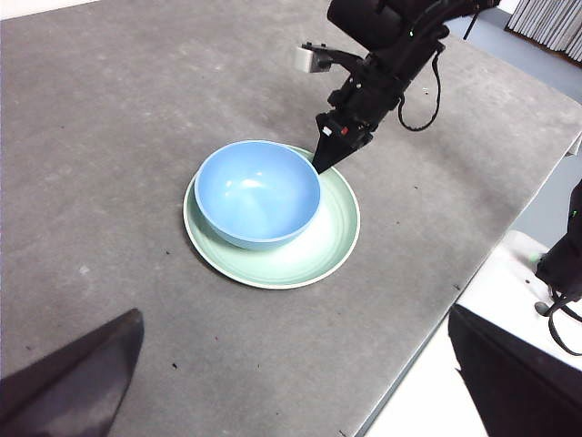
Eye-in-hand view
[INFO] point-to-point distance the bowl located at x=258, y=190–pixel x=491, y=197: 34.0 cm
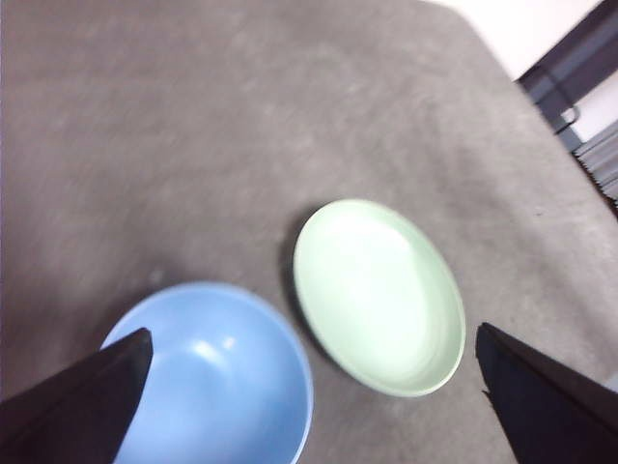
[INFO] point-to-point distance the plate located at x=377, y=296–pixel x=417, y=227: 14.2 cm
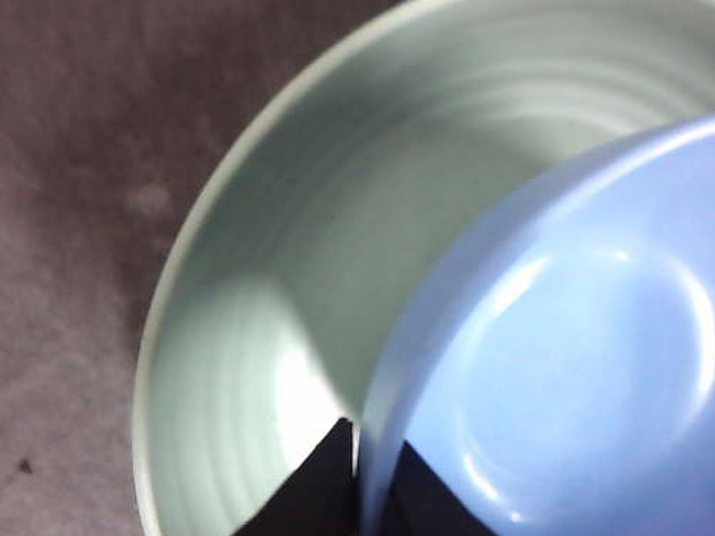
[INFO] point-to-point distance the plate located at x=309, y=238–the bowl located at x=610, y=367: 8.7 cm
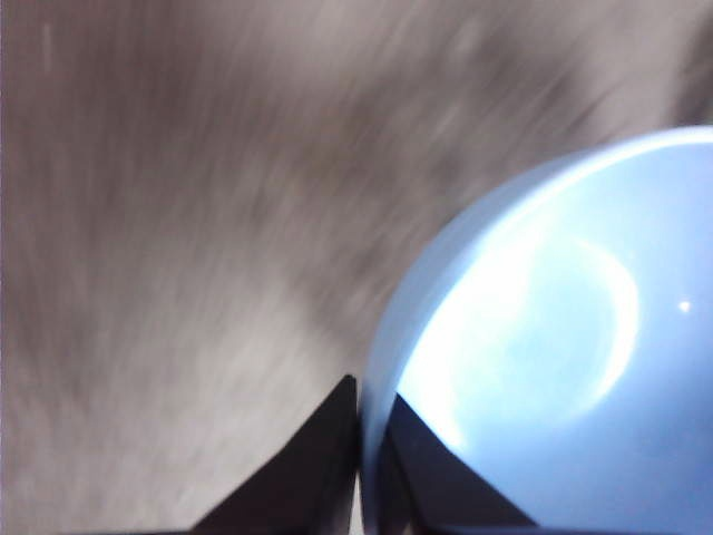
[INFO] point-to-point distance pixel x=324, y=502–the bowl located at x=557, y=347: 11.8 cm
